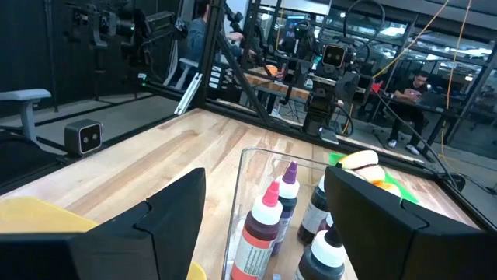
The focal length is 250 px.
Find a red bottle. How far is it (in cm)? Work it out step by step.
Pixel: (261, 226)
Endpoints: (244, 227), (276, 237)
Apparent size = √((276 - 244)² + (237 - 227)²) = 34 px
Actual size ≈ 3.0 cm
Depth = focal length × actual size / apparent size = 250 × 3.0 / 34 = 22.1 cm
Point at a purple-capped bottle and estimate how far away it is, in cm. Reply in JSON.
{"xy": [287, 180], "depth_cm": 28.3}
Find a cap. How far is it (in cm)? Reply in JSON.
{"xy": [328, 253], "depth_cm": 20.5}
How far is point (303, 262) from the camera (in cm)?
22.3
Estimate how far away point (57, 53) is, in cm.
238.8
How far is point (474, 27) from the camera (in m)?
3.373
